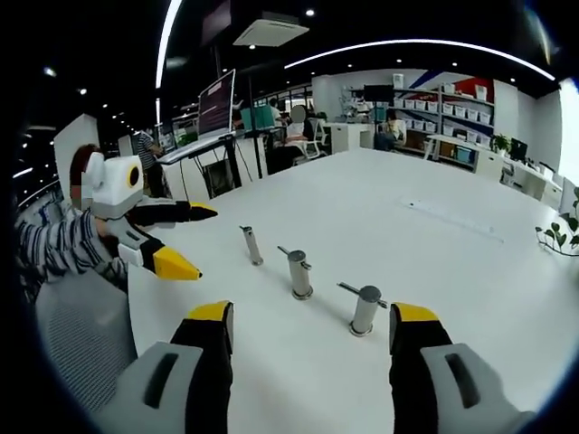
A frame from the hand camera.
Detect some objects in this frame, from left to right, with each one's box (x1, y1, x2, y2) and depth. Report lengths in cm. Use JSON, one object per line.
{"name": "computer monitor", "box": [198, 70, 235, 139], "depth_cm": 59.1}
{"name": "silver metal cylinder", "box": [242, 226, 263, 266], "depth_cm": 27.9}
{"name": "silver metal cylinder", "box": [288, 250, 313, 300], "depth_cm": 21.7}
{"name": "silver metal cylinder", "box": [350, 286, 382, 337], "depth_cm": 14.8}
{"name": "white storage bin", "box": [393, 74, 403, 89], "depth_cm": 362.0}
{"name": "white storage bin", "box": [425, 122, 436, 133], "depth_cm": 362.6}

